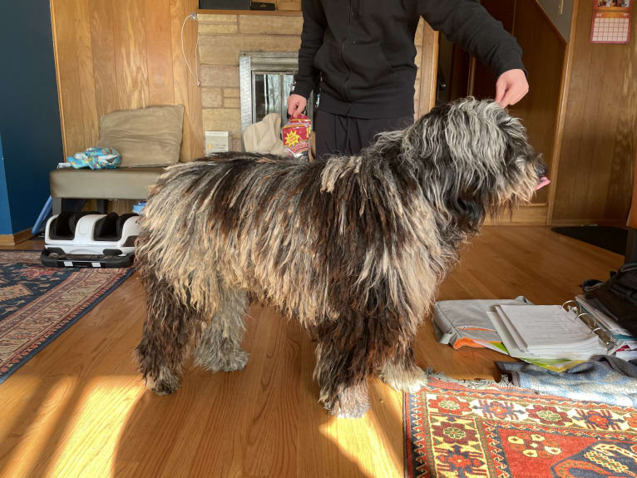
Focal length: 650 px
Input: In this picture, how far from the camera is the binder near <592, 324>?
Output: 1.77 metres
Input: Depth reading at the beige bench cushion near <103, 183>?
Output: 2.86 metres
